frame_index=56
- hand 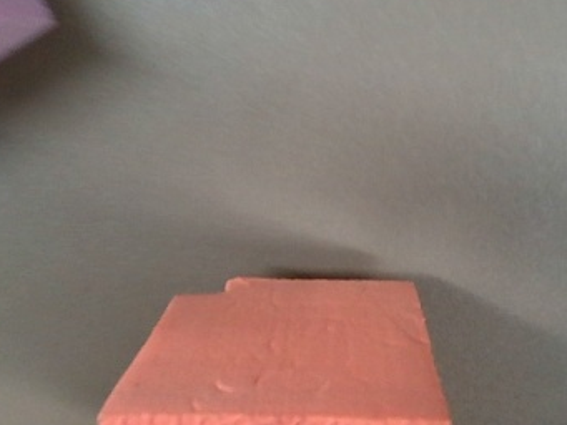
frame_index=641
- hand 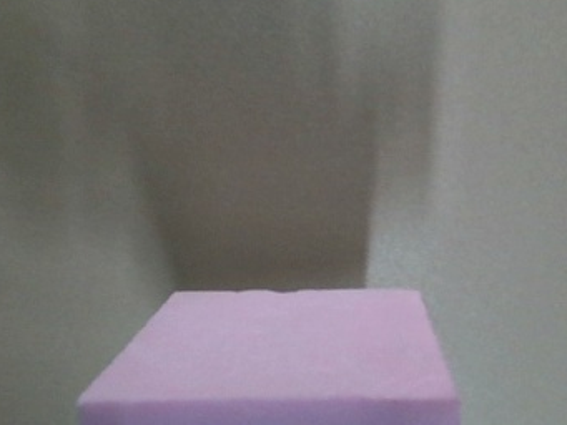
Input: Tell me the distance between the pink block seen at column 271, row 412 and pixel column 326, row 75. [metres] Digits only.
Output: 0.117
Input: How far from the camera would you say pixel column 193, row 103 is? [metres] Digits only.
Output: 0.200
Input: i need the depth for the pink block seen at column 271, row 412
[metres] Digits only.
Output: 0.110
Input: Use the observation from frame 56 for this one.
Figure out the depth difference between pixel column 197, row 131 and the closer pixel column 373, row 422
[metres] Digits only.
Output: 0.069
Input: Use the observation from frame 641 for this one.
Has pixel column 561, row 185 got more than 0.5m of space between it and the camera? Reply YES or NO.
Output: NO
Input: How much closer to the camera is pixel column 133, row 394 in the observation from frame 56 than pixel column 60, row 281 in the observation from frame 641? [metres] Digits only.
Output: 0.097
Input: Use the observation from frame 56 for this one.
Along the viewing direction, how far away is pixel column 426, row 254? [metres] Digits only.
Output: 0.180
